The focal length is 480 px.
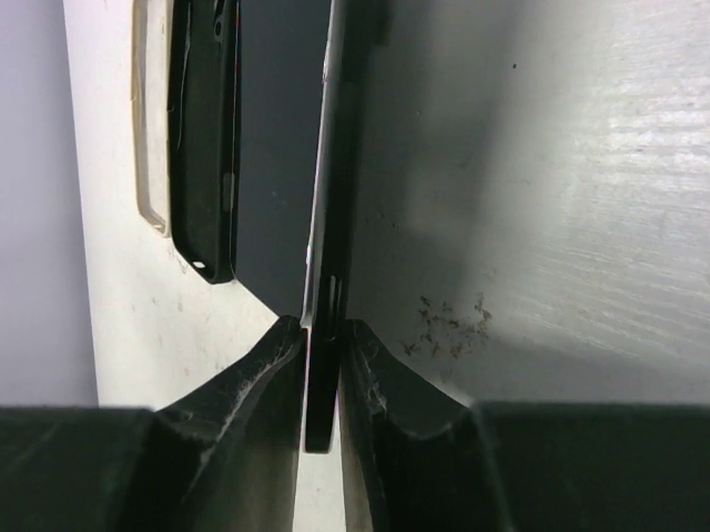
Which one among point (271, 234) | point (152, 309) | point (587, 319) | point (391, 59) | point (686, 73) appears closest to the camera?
point (686, 73)

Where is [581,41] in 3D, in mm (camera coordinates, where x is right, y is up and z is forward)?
(48, 48, 105)

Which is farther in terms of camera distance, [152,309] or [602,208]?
[152,309]

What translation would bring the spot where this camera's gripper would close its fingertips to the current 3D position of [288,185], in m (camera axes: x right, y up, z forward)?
(-0.015, 0.050, 0.043)

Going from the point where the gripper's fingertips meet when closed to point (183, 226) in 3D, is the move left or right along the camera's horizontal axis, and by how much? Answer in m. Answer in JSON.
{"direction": "left", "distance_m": 0.094}

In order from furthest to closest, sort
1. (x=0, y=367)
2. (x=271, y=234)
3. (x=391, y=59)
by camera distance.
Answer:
(x=0, y=367), (x=271, y=234), (x=391, y=59)

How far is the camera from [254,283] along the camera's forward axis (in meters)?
0.224

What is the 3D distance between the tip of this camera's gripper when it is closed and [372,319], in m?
0.027

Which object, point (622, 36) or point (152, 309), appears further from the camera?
point (152, 309)

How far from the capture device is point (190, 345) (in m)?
0.325

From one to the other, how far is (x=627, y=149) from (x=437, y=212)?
0.052 m

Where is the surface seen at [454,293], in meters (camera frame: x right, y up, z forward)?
(0.028, -0.008, 0.141)

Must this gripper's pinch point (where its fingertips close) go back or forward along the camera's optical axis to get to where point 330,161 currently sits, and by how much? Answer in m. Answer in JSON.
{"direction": "back", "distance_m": 0.046}

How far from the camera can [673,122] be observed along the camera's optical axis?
0.094m

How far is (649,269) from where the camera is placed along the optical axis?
0.329 feet

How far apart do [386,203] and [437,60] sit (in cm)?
4.5

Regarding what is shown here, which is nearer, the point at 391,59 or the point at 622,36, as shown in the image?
the point at 622,36

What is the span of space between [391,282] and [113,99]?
365mm

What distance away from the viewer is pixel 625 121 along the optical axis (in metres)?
0.100

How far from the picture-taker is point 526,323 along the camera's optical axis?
0.123 metres

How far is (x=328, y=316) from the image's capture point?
0.358 feet

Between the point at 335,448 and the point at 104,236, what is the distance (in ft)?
1.355

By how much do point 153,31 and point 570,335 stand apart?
1.043 ft

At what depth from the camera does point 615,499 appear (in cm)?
3.0

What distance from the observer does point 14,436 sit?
3.0cm

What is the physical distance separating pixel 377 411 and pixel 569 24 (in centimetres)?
9.2

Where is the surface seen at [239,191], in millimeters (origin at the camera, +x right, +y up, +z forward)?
(-55, 36, 227)
